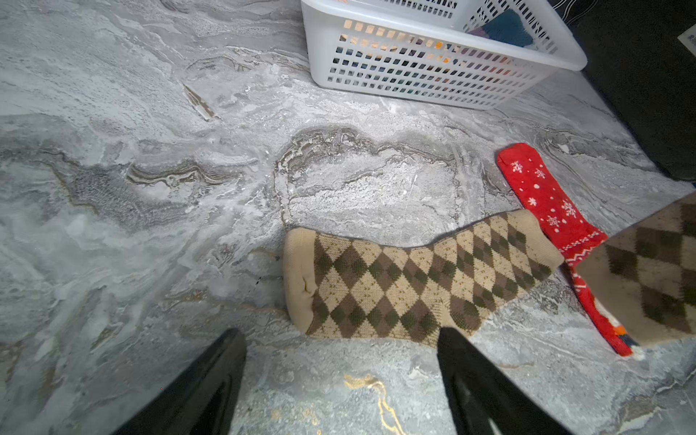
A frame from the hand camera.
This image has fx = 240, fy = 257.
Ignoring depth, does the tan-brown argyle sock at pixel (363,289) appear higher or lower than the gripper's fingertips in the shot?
The tan-brown argyle sock at pixel (363,289) is higher in the shot.

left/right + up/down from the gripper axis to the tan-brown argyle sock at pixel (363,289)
It's 17 millimetres to the right and 64 millimetres down in the gripper's frame.

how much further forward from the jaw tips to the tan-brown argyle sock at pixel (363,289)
Something like 93 millimetres.

